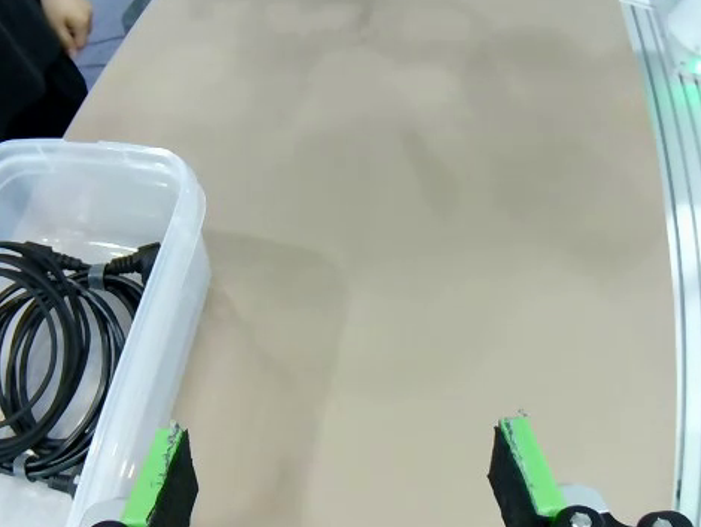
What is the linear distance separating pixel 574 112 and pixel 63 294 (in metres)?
0.48

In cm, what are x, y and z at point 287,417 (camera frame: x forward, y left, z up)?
(36.4, 4.4, -10.7)

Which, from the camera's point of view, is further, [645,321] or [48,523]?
[645,321]

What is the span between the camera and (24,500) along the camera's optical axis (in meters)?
0.33

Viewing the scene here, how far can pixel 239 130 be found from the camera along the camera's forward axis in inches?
19.35

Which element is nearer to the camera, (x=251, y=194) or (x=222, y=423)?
(x=222, y=423)

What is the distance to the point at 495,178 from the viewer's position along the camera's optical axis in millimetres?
452

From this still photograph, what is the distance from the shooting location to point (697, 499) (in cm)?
44.1

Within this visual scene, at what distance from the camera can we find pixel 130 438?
0.914ft

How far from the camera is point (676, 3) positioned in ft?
2.41

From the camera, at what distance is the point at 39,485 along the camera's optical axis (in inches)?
13.16

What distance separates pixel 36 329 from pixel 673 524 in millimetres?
435

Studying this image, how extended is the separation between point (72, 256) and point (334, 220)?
227 mm

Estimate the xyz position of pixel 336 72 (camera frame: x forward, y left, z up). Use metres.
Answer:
(0.522, 0.014, 0.192)

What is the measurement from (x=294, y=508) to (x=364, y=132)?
12.70 inches

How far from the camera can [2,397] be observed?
350mm

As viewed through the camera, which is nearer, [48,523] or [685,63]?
[48,523]

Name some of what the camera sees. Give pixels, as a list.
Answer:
- clear plastic bin (190, 238)
